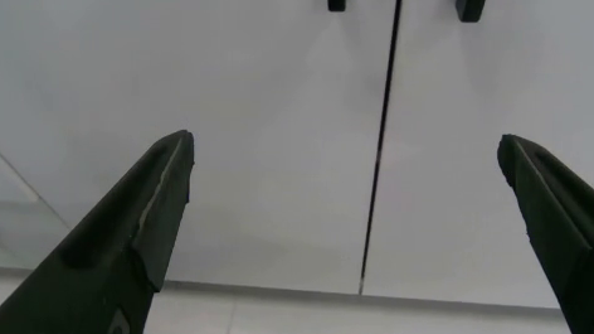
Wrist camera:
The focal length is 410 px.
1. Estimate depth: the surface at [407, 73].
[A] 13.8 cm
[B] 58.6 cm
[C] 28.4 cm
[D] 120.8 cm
C
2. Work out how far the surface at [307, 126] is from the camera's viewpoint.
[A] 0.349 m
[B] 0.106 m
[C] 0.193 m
A
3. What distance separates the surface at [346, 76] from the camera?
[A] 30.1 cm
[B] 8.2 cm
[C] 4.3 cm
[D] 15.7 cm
A
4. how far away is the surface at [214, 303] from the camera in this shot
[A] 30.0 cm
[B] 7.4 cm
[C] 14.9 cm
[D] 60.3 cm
D
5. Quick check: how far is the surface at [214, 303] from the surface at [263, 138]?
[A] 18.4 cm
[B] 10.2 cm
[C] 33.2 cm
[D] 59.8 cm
C
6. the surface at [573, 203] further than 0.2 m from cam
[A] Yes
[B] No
B
